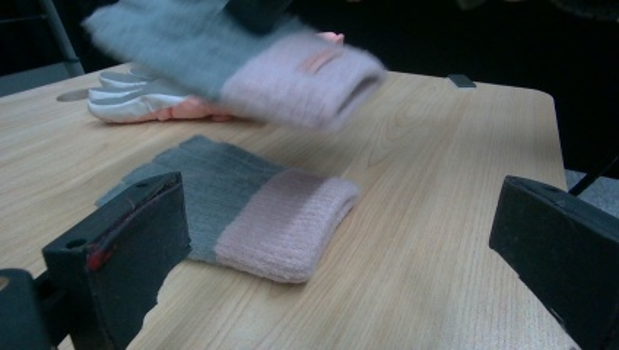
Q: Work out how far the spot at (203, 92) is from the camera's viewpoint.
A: About 14.1 centimetres.
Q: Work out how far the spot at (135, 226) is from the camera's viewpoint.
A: About 6.8 centimetres.
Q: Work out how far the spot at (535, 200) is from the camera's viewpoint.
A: About 7.9 centimetres.
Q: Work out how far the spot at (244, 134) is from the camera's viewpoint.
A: About 29.3 centimetres.
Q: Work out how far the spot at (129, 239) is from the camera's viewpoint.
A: About 6.6 centimetres.
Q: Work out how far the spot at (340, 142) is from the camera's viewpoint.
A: About 27.6 centimetres.
